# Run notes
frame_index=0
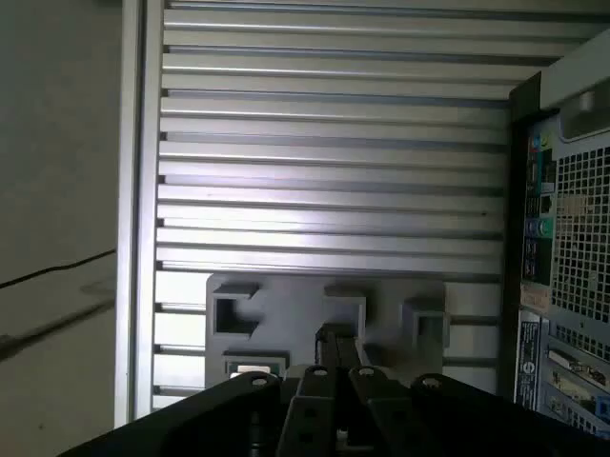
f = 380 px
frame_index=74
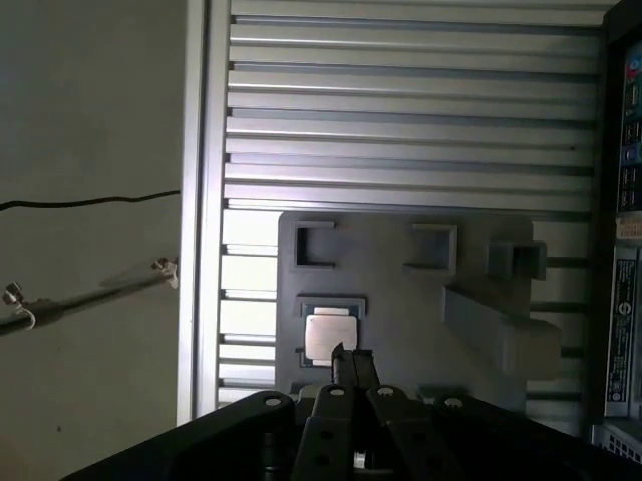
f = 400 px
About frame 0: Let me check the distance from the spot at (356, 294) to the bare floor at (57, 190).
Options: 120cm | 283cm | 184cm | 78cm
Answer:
120cm
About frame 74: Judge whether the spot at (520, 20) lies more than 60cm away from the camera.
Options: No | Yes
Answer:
No
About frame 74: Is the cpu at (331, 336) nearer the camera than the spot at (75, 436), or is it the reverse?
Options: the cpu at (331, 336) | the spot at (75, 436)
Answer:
the cpu at (331, 336)
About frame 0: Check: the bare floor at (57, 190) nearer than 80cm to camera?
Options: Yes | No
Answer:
No
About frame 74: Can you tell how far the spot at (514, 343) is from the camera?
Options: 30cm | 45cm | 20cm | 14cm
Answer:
20cm
